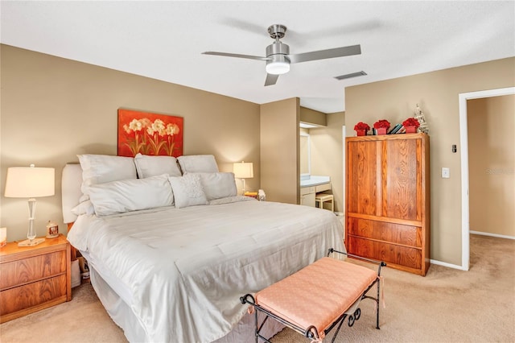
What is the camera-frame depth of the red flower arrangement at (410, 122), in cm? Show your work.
Opposite edges: (402, 123), (419, 123)
Real span across the line of sight: about 20.8 cm
Span in the image = 419 - 402 = 17 px
Focal length: about 260 px
Depth = focal length * real span / span in the image = 260 * 20.8 / 17 = 318.1 cm
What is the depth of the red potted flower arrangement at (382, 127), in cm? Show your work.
Opposite edges: (373, 127), (389, 127)
Real span across the line of sight: about 20.9 cm
Span in the image = 389 - 373 = 16 px
Depth = focal length * real span / span in the image = 260 * 20.9 / 16 = 339.6 cm
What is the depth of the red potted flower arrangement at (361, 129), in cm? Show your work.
Opposite edges: (353, 128), (369, 128)
Real span across the line of sight: about 21.6 cm
Span in the image = 369 - 353 = 16 px
Depth = focal length * real span / span in the image = 260 * 21.6 / 16 = 351.0 cm
